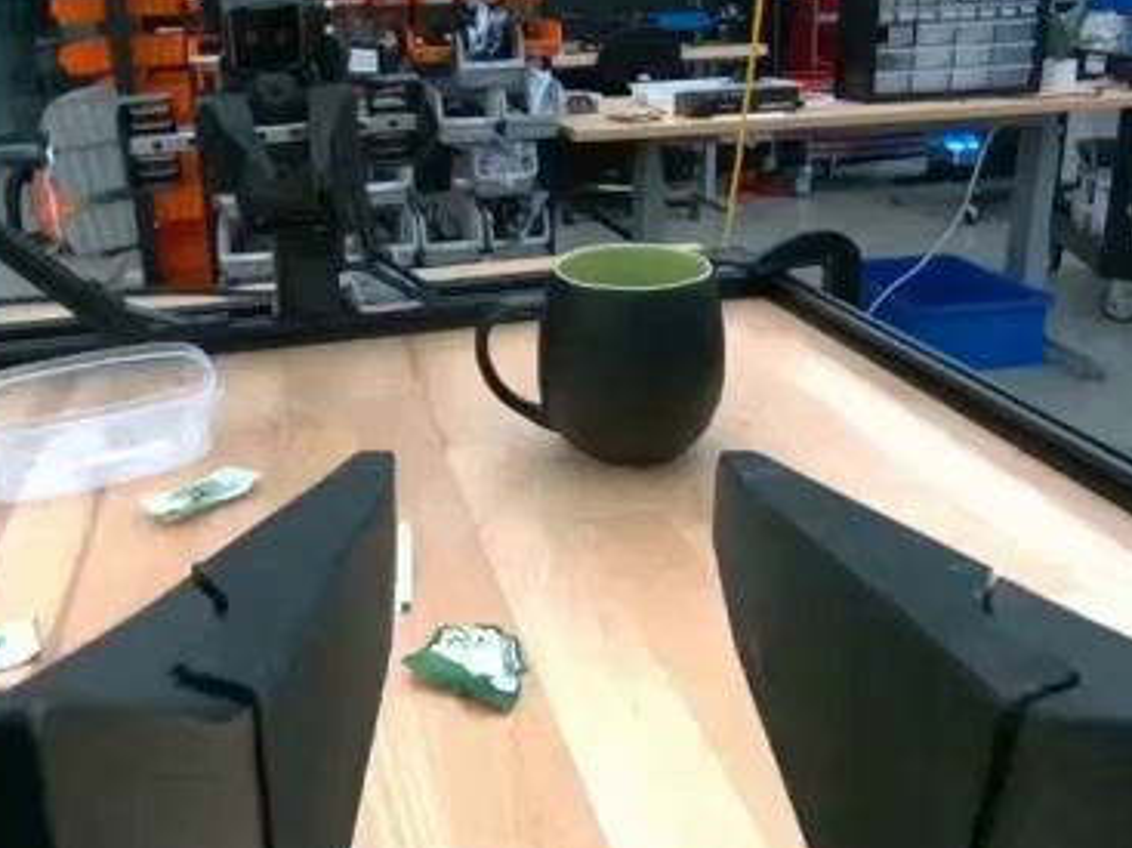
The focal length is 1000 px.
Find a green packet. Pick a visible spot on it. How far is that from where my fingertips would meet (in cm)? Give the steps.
Where the fingertips would meet: pixel (549, 486), depth ≈ 10.9 cm
Green packet: pixel (467, 664), depth ≈ 37.9 cm
Forward = object depth - fingertip depth = 37.9 - 10.9 = 27.0 cm
Right of the fingertips ≈ -0.5 cm
Down from the fingertips ≈ 11.4 cm
Total distance = √(forward² + right² + down²) = √(27.0² + (-0.5)² + 11.4²) = 29.3 cm
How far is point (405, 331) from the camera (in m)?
0.765
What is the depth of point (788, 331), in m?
0.730
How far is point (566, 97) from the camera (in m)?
2.343
